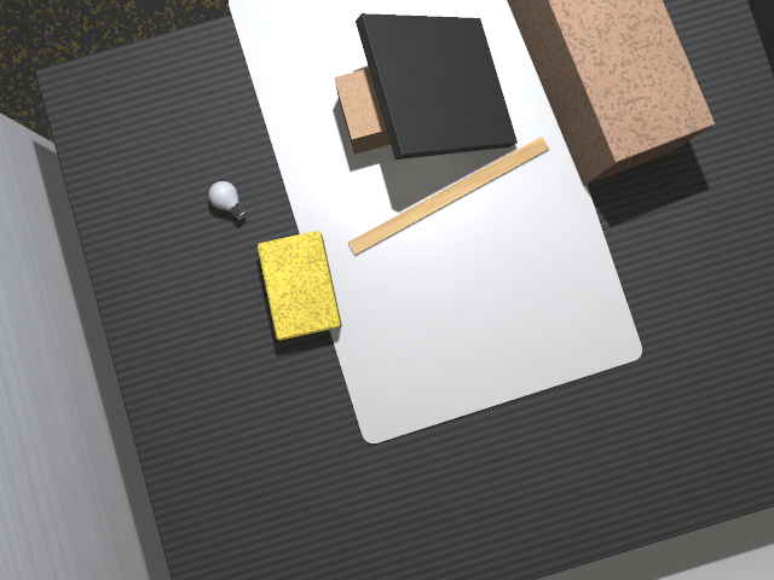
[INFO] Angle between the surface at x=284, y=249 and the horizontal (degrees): 0 deg
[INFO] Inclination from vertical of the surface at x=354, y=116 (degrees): 90 deg
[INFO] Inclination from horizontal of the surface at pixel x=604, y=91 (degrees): 0 deg
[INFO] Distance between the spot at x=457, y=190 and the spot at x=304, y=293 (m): 0.207 metres
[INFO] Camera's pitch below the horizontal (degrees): 86 deg
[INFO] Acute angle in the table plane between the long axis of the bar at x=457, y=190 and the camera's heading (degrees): 61 deg
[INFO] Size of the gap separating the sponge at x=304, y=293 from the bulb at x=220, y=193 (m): 0.038 metres
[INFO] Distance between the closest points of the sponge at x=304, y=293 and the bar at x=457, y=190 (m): 0.026 metres
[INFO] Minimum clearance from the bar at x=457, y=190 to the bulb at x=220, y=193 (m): 0.116 metres
